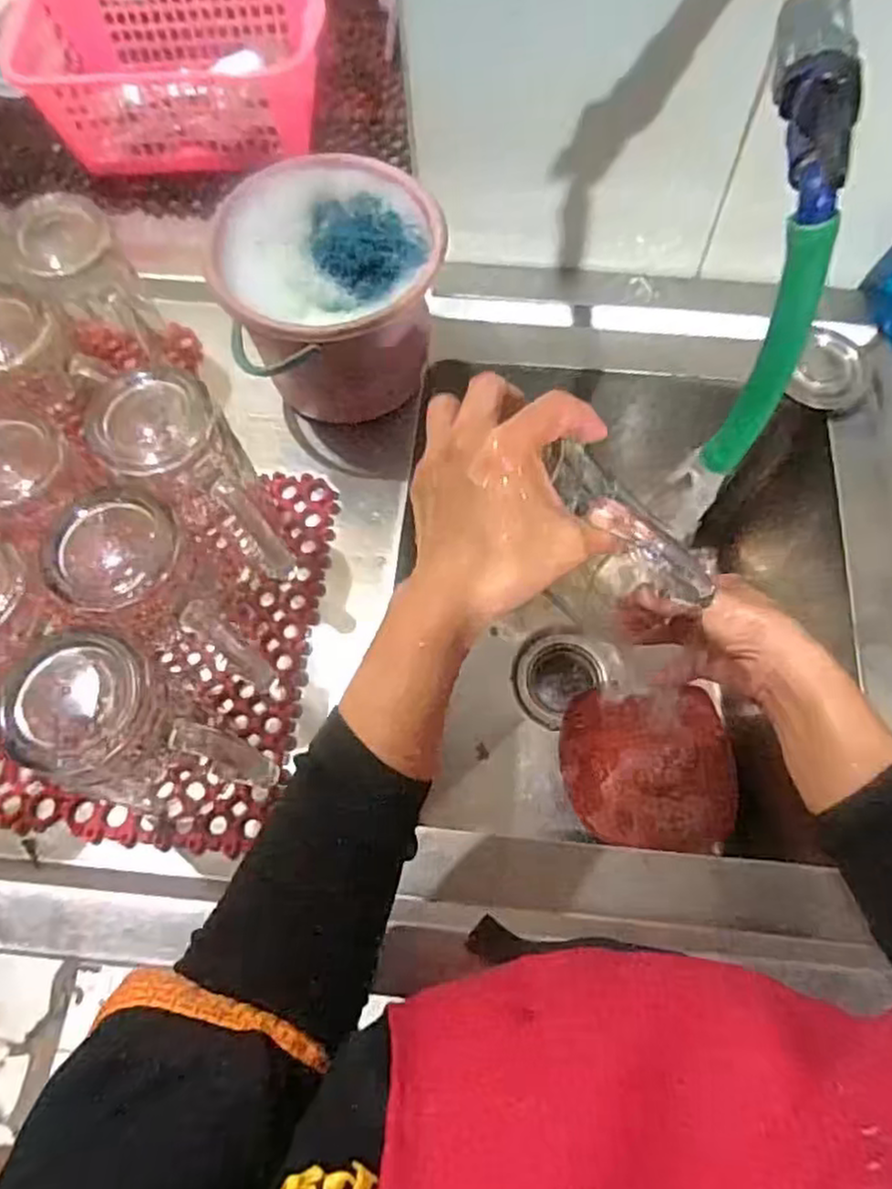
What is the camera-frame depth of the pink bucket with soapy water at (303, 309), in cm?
58.4
